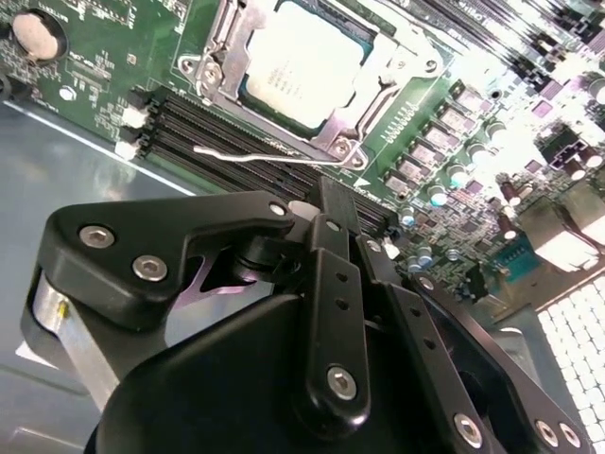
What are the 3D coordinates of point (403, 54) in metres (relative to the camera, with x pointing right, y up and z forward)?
(0.043, 0.071, 0.156)

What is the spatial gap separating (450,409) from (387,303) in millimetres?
32

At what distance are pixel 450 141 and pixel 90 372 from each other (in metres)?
0.17

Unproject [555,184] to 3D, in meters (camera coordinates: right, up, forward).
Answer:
(0.128, 0.020, 0.187)

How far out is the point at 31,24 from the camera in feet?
0.55

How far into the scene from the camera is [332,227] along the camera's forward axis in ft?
0.39

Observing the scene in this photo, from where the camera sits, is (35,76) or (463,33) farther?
(35,76)

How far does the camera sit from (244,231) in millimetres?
100

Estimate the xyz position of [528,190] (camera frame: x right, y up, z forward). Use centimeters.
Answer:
(11.6, 1.7, 18.9)

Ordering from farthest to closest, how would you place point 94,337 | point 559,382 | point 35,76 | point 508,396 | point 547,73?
point 35,76 > point 559,382 > point 547,73 > point 508,396 > point 94,337

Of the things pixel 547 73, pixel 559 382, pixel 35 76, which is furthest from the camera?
pixel 35 76

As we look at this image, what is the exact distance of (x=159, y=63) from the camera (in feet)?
0.58

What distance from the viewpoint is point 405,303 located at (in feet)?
0.31

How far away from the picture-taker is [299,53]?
0.516 ft

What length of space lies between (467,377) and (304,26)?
0.14 metres

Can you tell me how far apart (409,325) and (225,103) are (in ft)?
0.46

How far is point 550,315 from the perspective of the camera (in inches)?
7.42

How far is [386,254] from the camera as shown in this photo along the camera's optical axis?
12.6 centimetres

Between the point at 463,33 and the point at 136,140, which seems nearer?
the point at 463,33

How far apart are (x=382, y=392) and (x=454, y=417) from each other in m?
0.01

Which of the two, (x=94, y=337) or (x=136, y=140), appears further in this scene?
(x=136, y=140)

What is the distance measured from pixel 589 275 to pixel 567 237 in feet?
0.08

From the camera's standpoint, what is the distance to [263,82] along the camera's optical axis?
0.549ft
